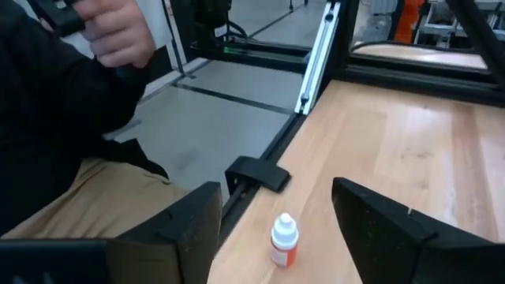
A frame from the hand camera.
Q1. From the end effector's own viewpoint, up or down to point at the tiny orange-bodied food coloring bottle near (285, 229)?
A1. Down

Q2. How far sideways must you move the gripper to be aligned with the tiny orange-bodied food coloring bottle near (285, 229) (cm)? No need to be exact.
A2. Right: 1 cm

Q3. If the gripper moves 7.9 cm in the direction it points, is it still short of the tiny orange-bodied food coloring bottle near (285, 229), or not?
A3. No

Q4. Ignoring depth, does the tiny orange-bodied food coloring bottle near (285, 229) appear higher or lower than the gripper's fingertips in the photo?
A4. Lower

